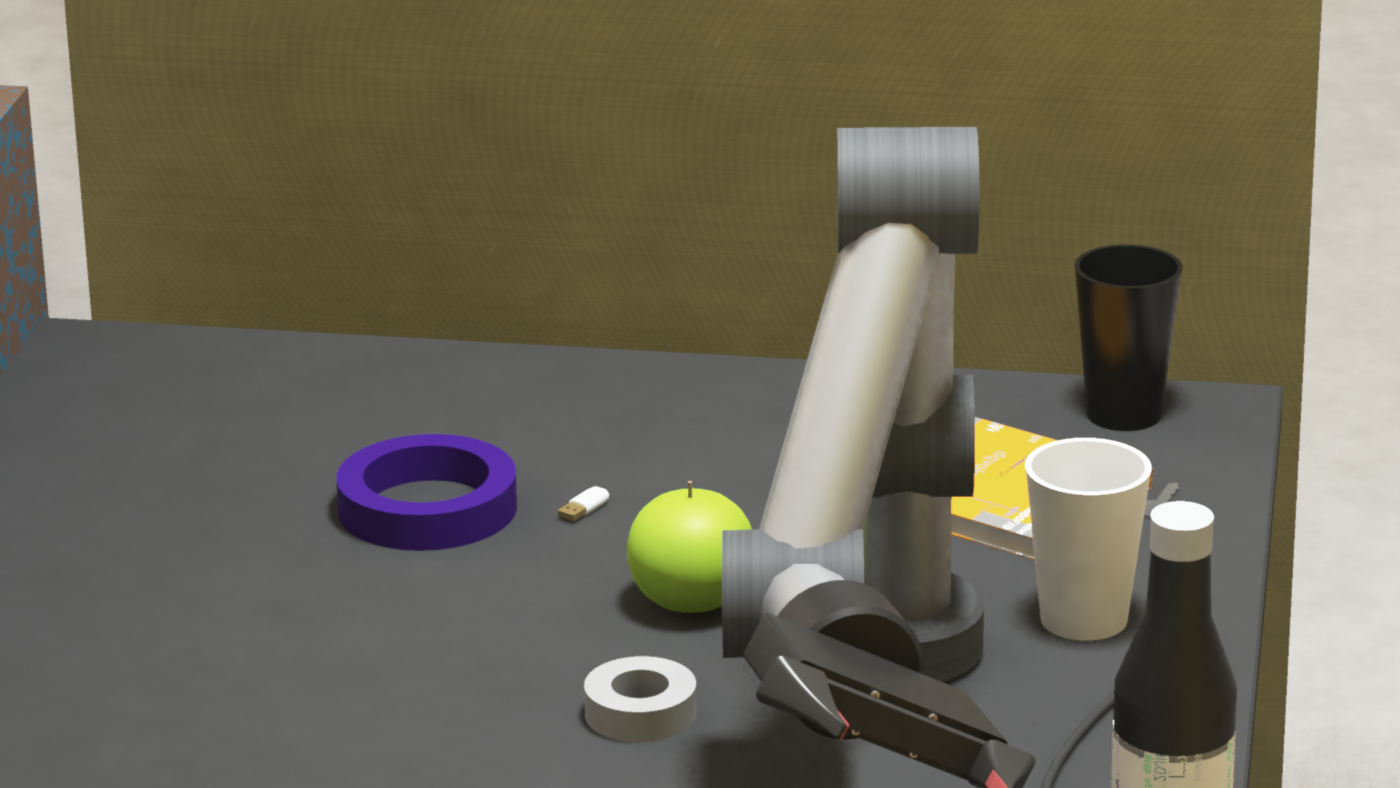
**Question:** what depth is the cup @ <1126, 332> at
Measure in cm. No need to be exact. Spell it out.
**Answer:** two hundred sixty centimetres

**Question:** Relative to the camera, is the spot at pixel <597, 391> farther off than the spot at pixel <959, 488>?
**Answer:** yep

**Question:** What's the camera depth reading for the spot at pixel <399, 42> in cm? No need to be exact. Spell it out.
**Answer:** two hundred eighty-six centimetres

**Question:** depth from camera for the spot at pixel <944, 638>
Measure in cm. No need to be exact. Spell it out.
**Answer:** two hundred thirty-four centimetres

**Question:** Which has the larger distance to the camera, the spot at pixel <988, 239> or the spot at pixel <1328, 167>?
**Answer:** the spot at pixel <1328, 167>

**Question:** Please tell me the depth of the spot at pixel <1012, 438> as seen from the camera. Measure in cm. No need to be exact. Spell it out.
**Answer:** two hundred sixty centimetres

